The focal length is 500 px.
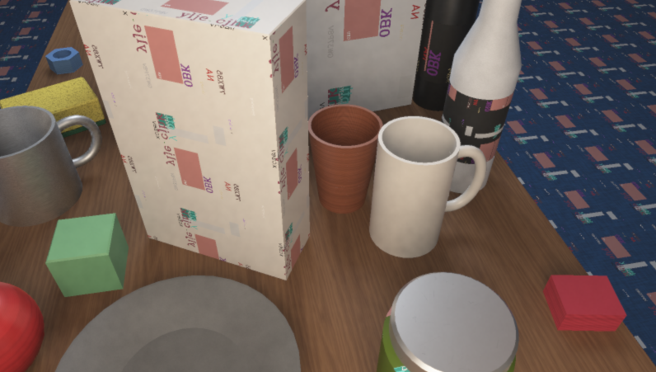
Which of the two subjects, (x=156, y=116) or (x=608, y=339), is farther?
(x=608, y=339)

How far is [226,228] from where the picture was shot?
16.67 inches

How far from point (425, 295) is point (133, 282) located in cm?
27.4

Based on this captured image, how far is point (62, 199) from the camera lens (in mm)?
492

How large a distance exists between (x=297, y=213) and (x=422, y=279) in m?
0.16

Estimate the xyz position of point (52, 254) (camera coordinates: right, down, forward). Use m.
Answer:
(-0.221, 0.055, 0.399)

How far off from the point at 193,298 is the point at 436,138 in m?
0.25

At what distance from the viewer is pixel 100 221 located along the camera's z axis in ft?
1.40

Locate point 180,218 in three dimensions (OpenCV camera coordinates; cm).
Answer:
(-12.9, 2.9, 43.7)

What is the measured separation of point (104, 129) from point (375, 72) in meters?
0.34

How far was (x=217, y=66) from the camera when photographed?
31.5cm

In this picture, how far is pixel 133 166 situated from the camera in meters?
0.41

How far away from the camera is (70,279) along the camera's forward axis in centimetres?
41.1

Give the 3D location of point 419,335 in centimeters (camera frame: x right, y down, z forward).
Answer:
(4.9, 7.9, 26.6)

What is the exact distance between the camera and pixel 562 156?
156.9 cm

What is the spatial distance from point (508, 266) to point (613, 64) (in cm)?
191.4

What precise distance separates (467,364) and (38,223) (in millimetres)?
427

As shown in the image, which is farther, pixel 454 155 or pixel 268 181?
pixel 454 155

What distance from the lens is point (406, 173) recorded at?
0.40 m

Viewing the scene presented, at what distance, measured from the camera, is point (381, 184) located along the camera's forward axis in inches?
16.77
